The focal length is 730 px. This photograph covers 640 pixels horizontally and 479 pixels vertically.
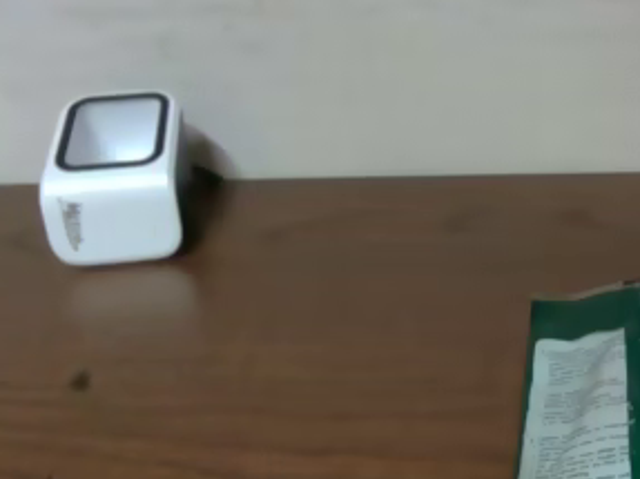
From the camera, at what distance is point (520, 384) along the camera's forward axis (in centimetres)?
36.6

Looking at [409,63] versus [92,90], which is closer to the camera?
[409,63]

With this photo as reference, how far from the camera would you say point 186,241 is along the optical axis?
550 mm

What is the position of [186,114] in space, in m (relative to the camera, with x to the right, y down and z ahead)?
(-0.107, -0.103, 0.630)

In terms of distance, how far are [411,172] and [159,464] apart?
1.160ft

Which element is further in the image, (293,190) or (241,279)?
(293,190)

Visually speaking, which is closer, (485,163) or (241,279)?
(241,279)

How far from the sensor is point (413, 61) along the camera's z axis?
577mm

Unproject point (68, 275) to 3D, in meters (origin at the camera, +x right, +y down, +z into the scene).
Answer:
(-0.169, 0.025, 0.523)

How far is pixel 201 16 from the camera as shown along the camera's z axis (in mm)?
589

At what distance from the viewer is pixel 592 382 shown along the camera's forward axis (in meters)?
0.328

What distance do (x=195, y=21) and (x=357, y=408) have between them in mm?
359

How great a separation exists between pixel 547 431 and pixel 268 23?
395 mm

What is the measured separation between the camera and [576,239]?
49.5 cm

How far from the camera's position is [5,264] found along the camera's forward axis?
21.65 inches

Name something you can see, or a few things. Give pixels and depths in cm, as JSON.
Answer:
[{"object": "plain pale off-white wall", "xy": [616, 16], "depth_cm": 53.5}]

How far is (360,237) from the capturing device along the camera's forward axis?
53.1cm
